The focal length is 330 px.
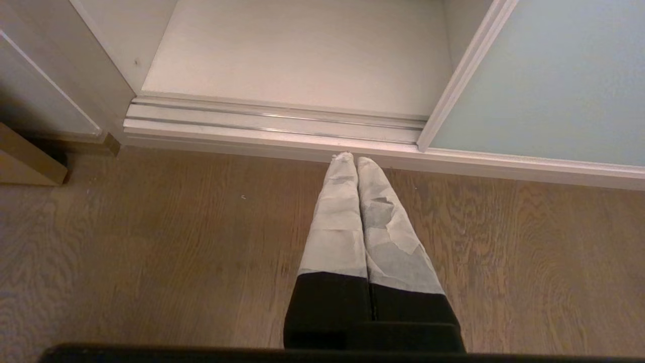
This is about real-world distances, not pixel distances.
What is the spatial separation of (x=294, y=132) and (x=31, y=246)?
606 mm

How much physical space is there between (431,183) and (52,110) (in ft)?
2.742

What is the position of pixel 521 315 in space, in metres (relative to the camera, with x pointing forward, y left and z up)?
(0.680, -0.419, -0.281)

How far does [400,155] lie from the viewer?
0.755m

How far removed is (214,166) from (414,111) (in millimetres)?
498

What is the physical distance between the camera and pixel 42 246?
0.677m

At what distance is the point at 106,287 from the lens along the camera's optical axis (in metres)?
0.652

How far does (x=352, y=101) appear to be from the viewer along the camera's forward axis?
783 mm

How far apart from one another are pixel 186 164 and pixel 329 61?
1.442 ft

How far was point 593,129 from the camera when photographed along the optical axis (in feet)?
2.055

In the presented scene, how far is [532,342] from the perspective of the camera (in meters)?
0.660

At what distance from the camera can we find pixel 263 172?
0.777 meters

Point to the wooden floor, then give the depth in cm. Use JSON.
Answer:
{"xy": [150, 251], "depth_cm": 68.6}

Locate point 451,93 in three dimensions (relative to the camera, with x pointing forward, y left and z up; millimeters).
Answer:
(564, -223, 157)

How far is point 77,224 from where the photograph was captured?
70.1 centimetres

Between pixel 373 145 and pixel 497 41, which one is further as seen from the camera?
pixel 373 145

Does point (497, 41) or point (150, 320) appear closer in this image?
point (497, 41)

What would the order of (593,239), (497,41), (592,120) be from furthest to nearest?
(593,239) → (592,120) → (497,41)
